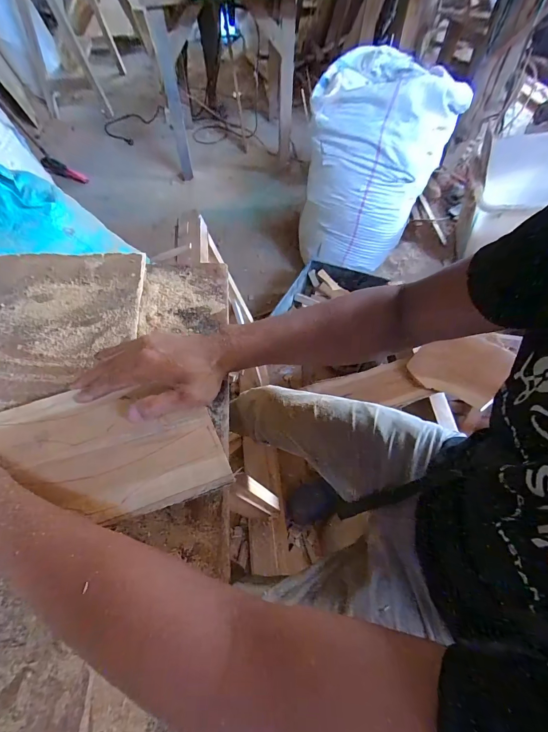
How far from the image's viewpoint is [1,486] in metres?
0.238

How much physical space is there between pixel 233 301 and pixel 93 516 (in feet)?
3.314

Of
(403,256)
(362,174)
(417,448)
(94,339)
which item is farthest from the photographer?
(403,256)

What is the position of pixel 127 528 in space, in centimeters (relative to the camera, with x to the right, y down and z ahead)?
(-14.9, 16.7, 30.0)

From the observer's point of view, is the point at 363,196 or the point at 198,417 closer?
the point at 198,417

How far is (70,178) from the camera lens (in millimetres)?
1943

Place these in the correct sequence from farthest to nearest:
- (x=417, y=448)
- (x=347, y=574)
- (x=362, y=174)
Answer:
(x=362, y=174)
(x=417, y=448)
(x=347, y=574)

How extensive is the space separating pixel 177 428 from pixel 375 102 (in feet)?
4.086

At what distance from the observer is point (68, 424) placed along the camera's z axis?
12.81 inches

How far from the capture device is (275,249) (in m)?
1.793

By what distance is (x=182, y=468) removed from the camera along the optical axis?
1.011 feet

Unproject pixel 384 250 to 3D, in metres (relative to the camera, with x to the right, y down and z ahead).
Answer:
(0.461, -0.464, 1.509)

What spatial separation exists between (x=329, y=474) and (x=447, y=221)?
5.337 ft

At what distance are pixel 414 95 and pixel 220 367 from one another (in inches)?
47.37

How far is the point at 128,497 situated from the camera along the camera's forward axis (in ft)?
0.951

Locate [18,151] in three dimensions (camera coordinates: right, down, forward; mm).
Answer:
(-904, -729, 1203)

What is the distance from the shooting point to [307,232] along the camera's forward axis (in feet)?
4.665

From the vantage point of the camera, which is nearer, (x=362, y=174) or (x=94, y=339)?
(x=94, y=339)

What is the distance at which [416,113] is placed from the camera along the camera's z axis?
3.781ft

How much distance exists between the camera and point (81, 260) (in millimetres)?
505

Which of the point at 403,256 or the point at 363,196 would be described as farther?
the point at 403,256

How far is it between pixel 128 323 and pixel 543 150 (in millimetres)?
1765

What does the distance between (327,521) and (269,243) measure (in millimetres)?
1376
